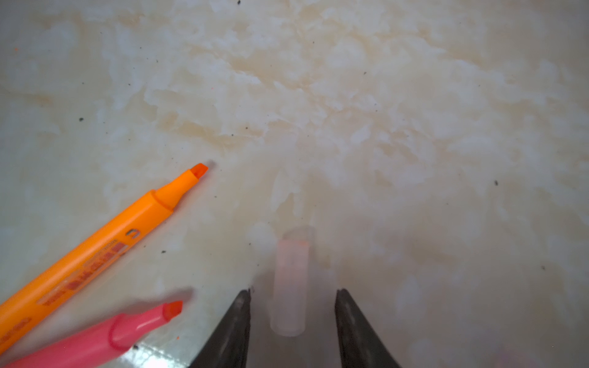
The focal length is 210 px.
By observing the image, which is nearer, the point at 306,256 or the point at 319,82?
the point at 306,256

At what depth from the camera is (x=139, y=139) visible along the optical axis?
0.12m

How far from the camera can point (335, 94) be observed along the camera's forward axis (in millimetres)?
131

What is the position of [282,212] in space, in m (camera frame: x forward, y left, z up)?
(0.110, 0.005, -0.014)

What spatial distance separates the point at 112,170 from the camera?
11.3 centimetres

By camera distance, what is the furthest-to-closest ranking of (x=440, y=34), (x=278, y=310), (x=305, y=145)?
(x=440, y=34) → (x=305, y=145) → (x=278, y=310)

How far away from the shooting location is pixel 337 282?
10.3 cm

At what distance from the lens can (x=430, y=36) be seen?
0.14m

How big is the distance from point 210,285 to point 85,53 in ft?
0.52

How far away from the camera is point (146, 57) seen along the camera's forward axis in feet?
0.44

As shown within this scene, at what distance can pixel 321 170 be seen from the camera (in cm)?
11.7

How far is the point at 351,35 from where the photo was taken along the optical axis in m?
0.14

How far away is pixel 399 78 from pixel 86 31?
0.21m

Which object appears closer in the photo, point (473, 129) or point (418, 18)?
point (473, 129)

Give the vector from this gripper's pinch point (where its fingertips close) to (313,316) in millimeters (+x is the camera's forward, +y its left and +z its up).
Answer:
(4, -11, -9)

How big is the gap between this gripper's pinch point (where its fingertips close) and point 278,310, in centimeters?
0.9

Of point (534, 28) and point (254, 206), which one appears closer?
point (254, 206)

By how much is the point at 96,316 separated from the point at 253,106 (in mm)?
126

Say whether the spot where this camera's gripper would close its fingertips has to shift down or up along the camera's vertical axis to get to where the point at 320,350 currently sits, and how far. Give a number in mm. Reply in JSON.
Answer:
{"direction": "down", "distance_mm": 21}

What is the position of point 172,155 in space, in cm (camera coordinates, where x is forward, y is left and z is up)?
(11.7, 6.8, 1.5)

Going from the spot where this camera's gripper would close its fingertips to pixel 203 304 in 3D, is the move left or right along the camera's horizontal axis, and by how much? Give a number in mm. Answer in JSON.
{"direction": "left", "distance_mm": 42}

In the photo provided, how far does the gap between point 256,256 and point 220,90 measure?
0.10 metres

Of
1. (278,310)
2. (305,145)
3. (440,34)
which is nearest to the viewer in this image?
(278,310)

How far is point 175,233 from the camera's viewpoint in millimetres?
106

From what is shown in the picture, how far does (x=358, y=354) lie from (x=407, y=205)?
0.250 feet

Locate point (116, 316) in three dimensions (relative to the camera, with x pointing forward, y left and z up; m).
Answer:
(0.090, 0.078, -0.054)
